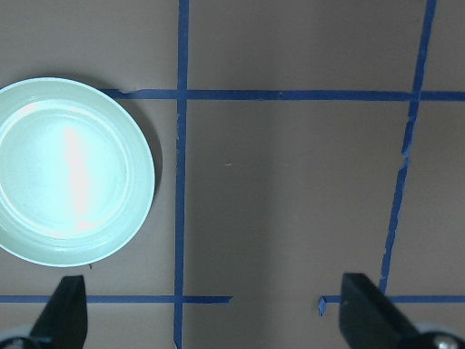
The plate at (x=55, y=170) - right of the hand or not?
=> no
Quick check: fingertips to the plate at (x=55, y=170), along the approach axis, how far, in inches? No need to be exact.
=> 11 in
